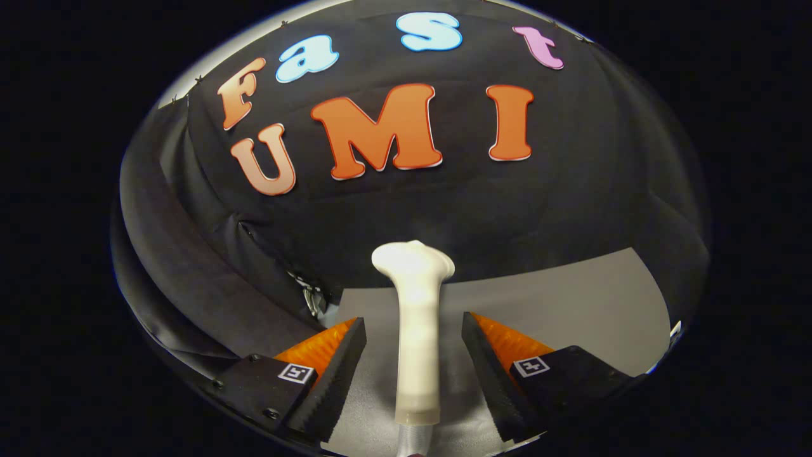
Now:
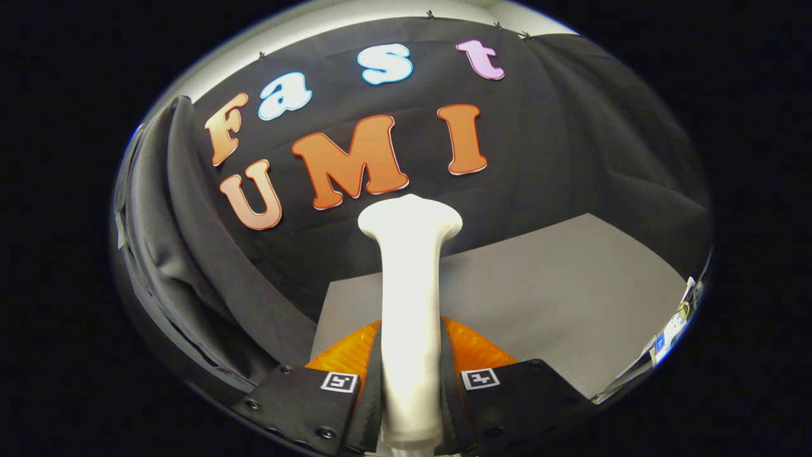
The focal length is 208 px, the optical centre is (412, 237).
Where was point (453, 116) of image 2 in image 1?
[504, 97]
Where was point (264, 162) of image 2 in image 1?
[278, 126]
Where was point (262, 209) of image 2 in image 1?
[275, 175]
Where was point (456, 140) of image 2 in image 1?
[502, 123]
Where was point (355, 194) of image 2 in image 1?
[379, 167]
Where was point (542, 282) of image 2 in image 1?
[568, 330]
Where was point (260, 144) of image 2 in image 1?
[275, 107]
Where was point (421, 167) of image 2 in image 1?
[458, 146]
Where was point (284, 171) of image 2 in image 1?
[300, 136]
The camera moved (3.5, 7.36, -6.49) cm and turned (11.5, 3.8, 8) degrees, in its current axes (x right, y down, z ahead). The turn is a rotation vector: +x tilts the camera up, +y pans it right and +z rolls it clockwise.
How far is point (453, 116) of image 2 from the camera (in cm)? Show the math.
Match in image 1: (504, 97)
Lens distortion: too large to triangulate
Depth ≈ 63.1 cm
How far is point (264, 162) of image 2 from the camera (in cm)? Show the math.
Match in image 1: (278, 126)
Lens distortion: too large to triangulate
Depth ≈ 62.8 cm
